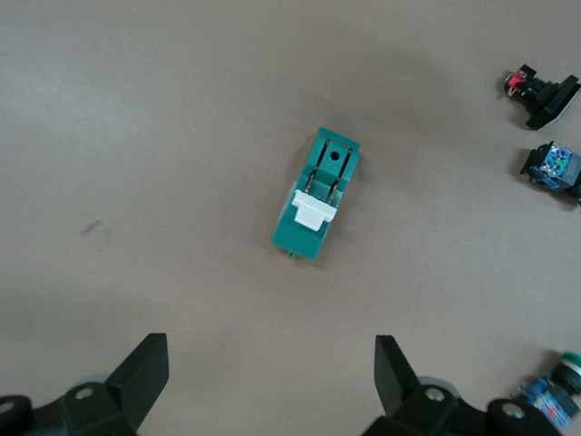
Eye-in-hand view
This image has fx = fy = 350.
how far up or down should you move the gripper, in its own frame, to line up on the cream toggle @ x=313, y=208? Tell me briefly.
6.1 centimeters up in the tool frame.
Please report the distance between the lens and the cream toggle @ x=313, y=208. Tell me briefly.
Maybe 30.1 centimeters.
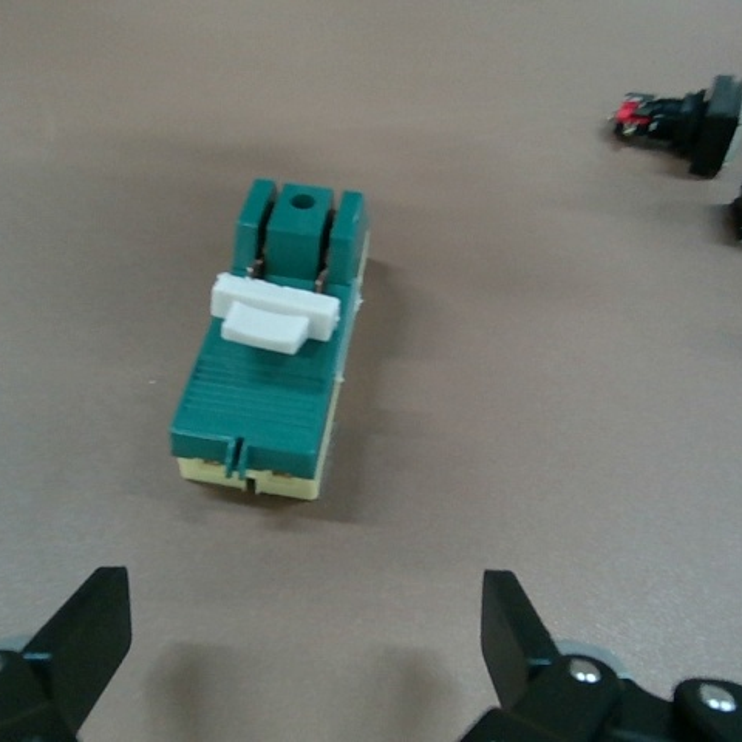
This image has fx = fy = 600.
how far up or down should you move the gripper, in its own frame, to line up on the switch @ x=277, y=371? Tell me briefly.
6.2 centimeters up in the tool frame.
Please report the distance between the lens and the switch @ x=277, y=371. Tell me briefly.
Maybe 18.3 centimeters.
